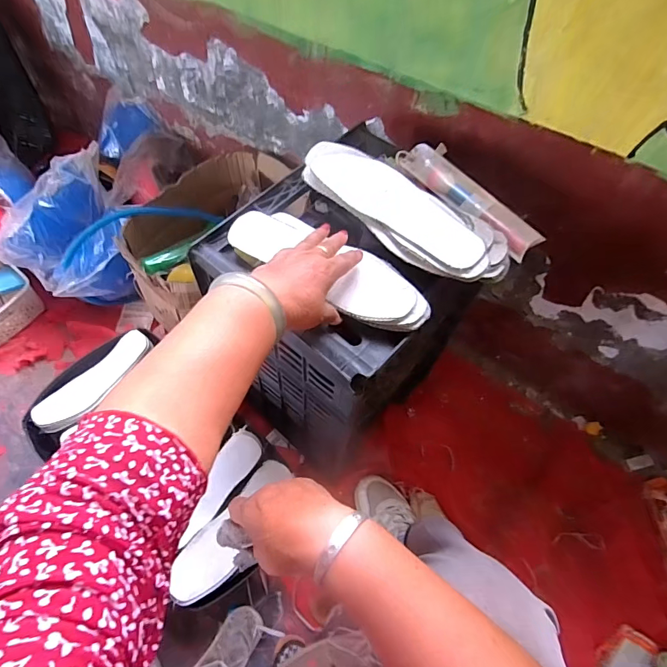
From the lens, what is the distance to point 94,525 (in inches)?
7.48

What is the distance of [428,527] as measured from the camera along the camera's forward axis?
22.73 inches

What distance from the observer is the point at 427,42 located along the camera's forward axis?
2.055 ft

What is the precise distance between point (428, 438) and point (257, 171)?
27.16 inches

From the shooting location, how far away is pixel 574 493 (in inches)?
33.03

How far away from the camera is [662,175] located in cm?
58.4

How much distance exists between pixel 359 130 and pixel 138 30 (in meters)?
0.636

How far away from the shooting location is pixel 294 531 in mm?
300

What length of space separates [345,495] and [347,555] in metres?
0.543

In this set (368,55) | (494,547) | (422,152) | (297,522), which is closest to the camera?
(297,522)

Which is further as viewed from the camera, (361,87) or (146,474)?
(361,87)

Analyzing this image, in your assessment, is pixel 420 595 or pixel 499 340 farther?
pixel 499 340

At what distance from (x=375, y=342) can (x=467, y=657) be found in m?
0.294

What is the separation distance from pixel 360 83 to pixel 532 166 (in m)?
0.301

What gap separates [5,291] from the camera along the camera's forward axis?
3.050 feet

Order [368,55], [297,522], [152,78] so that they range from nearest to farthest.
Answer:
1. [297,522]
2. [368,55]
3. [152,78]

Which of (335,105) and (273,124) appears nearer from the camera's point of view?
(335,105)

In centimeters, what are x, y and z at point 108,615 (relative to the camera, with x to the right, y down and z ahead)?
(-10.3, 12.9, 16.7)

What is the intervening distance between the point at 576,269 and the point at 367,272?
438 mm

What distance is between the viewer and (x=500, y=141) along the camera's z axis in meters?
0.659

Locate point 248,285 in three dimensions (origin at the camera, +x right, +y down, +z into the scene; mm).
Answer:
(-74, -37, 348)

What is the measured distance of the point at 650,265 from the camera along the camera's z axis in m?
0.666

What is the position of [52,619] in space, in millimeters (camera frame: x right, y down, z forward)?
(-119, 121, 152)
